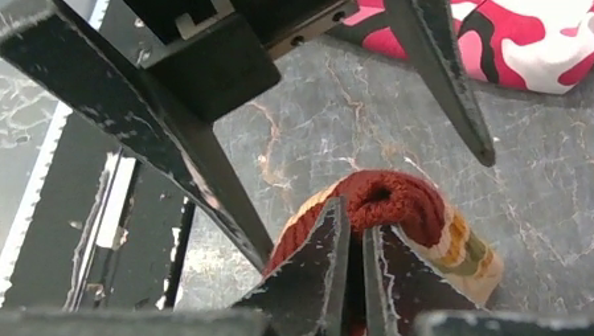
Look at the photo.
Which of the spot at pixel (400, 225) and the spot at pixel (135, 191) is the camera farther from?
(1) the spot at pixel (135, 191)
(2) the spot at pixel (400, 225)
(1) the spot at pixel (135, 191)
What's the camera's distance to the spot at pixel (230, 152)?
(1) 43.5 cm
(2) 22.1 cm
(1) 43.5 cm
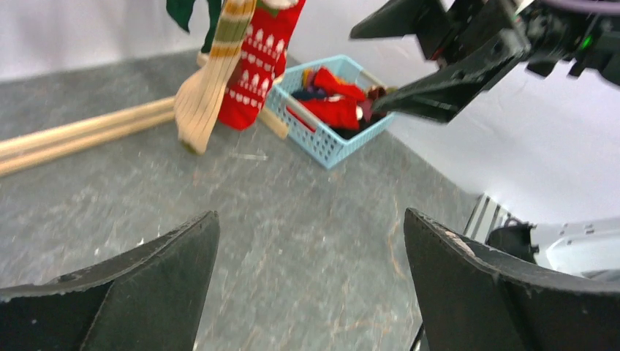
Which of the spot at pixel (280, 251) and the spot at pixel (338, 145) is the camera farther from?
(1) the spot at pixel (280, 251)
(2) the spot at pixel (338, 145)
(2) the spot at pixel (338, 145)
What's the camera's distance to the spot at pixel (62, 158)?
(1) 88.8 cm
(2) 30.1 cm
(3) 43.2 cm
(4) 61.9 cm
(3) 43.2 cm
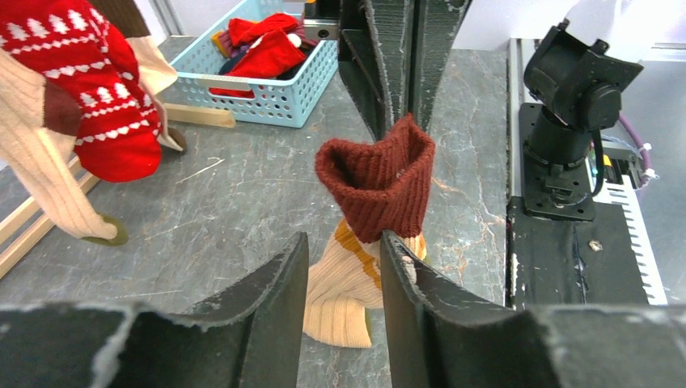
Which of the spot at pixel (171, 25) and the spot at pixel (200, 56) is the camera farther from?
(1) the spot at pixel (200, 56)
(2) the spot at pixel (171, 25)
(2) the spot at pixel (171, 25)
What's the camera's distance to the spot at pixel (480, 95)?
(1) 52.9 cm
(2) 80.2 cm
(1) 52.9 cm
